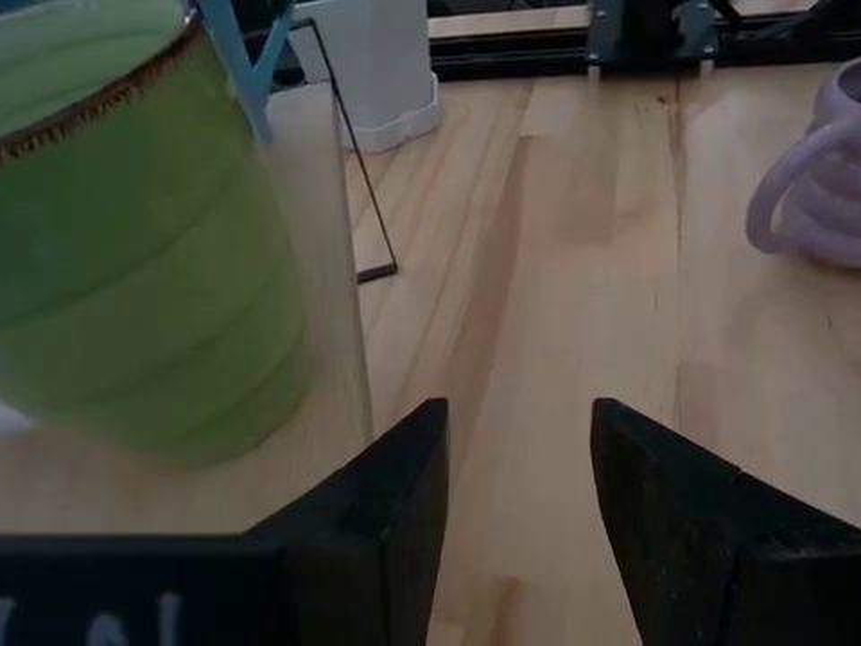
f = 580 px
Which horizontal direction should the pale green ribbed ceramic mug located at (101, 279) be moved so that it is in the centre of the image, not off to one side? right
Which horizontal direction in the frame leads the pale green ribbed ceramic mug located at (101, 279) to the purple ribbed mug located at (842, 189)? right
What depth direction, closer to the camera or farther from it, takes the pale green ribbed ceramic mug located at (101, 279) to the purple ribbed mug located at (842, 189)? farther
